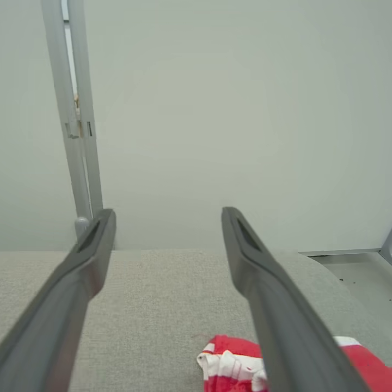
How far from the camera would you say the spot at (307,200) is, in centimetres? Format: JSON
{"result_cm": 76.3}
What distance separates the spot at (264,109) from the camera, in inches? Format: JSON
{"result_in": 25.0}
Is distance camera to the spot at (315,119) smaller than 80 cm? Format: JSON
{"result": true}
